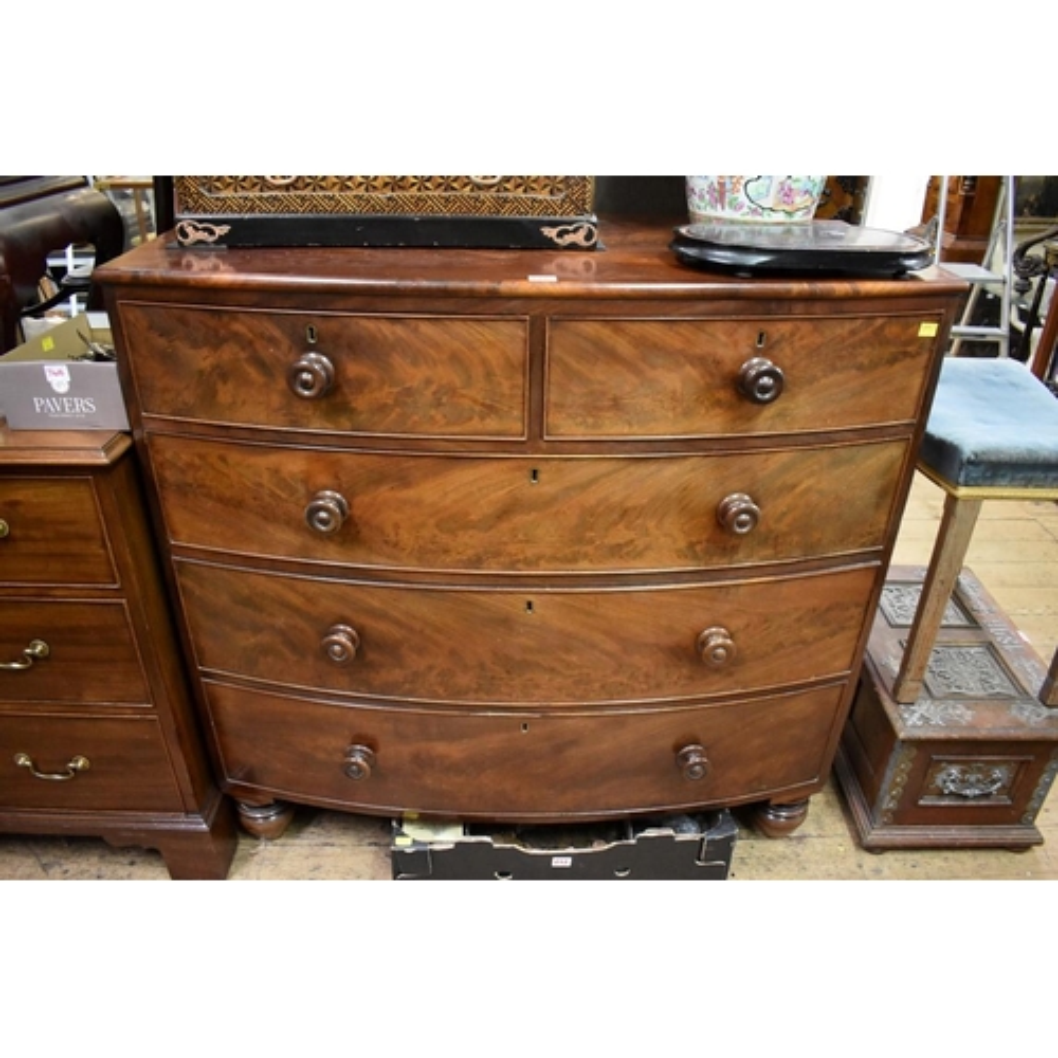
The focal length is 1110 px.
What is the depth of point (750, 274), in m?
1.467
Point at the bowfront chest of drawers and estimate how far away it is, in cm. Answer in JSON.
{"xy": [519, 519], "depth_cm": 156.2}
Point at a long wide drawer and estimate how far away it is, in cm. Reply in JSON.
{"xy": [525, 504], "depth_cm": 155.3}
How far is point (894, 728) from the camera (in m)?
1.877
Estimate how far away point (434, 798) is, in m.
1.827
